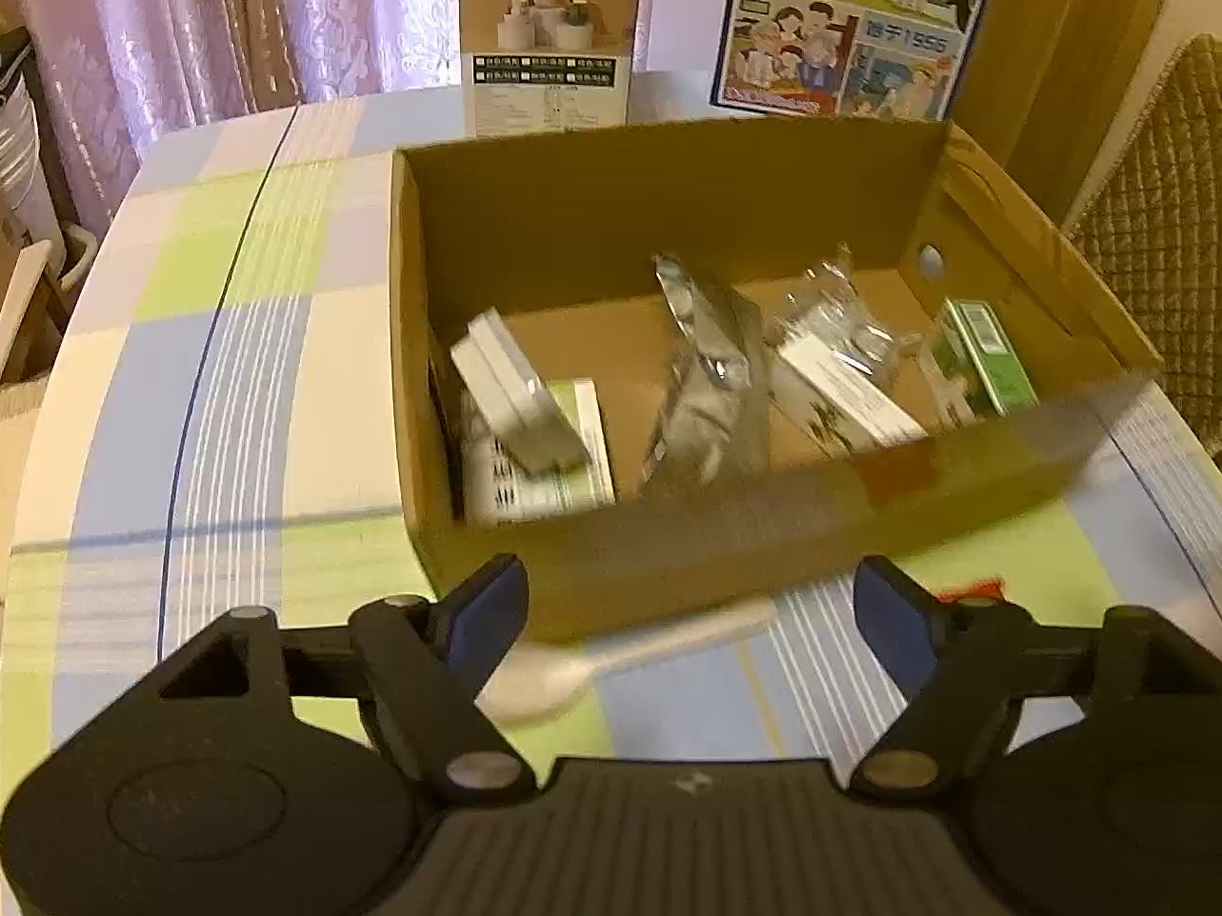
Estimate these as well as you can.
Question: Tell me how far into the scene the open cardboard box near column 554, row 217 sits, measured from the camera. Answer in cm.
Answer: Approx. 37.7 centimeters.

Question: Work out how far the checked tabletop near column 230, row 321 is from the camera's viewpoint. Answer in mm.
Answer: Approx. 396 millimeters.

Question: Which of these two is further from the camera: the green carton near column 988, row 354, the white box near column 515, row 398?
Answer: The green carton.

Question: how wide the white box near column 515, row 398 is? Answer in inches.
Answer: Approx. 1.2 inches.

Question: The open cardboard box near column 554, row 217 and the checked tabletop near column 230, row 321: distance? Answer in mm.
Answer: Approx. 236 millimeters.

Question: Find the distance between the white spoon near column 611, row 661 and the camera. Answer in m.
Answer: Approx. 0.302 meters.

